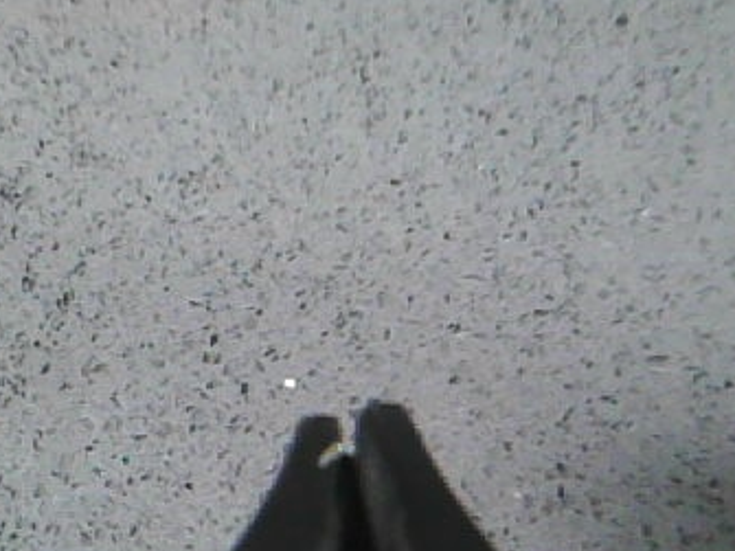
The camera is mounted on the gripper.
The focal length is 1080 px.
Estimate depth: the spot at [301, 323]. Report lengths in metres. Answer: ~0.267 metres
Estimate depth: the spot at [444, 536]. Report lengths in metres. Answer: ~0.088 metres
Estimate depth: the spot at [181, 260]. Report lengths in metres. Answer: ~0.276 metres
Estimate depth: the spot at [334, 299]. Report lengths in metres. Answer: ~0.268 metres
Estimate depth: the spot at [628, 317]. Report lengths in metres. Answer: ~0.257 metres
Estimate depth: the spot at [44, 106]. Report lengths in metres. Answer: ~0.296 metres
